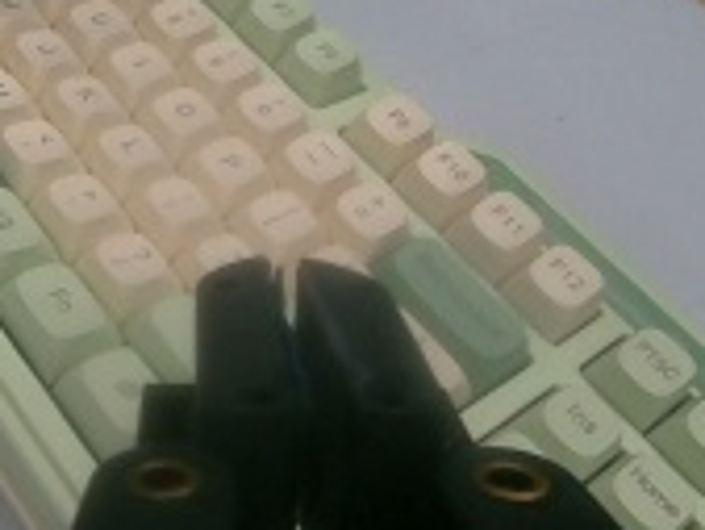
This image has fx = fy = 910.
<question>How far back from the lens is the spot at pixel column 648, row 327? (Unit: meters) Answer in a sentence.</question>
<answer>The range from the camera to the spot at pixel column 648, row 327 is 0.228 m.</answer>
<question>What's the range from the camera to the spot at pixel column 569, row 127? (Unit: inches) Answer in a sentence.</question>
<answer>In this image, the depth of the spot at pixel column 569, row 127 is roughly 13.3 in.</answer>
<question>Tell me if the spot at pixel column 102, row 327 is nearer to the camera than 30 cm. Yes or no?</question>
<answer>Yes</answer>
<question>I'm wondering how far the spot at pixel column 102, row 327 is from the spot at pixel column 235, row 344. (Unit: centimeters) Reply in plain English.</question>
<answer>Straight-line distance, the spot at pixel column 235, row 344 to the spot at pixel column 102, row 327: 8.7 cm.</answer>
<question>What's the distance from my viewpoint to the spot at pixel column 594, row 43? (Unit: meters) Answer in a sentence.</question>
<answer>In this image, the depth of the spot at pixel column 594, row 43 is roughly 0.385 m.</answer>
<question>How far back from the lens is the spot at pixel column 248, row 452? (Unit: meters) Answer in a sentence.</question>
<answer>The spot at pixel column 248, row 452 appears at a camera distance of 0.079 m.</answer>
